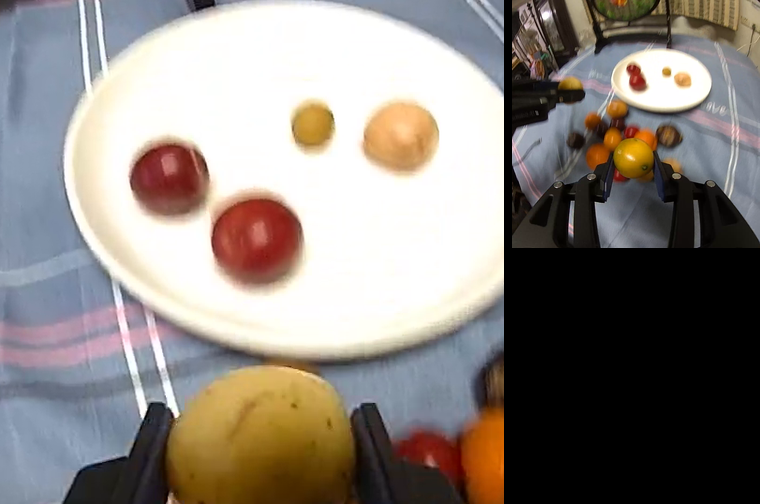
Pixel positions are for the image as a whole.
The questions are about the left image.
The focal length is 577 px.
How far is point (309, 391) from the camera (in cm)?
10.9
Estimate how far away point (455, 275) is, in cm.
27.1
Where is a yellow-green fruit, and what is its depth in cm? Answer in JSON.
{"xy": [261, 454], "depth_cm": 9.7}
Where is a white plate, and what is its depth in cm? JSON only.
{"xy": [448, 276], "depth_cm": 27.3}
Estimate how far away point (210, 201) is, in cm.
30.1
